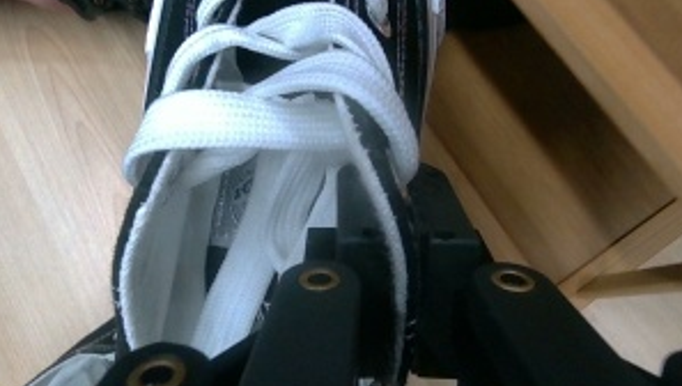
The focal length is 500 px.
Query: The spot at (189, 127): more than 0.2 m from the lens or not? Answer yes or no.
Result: no
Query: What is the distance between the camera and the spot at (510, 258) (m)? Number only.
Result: 0.324
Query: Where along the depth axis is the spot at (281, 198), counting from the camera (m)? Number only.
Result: 0.125
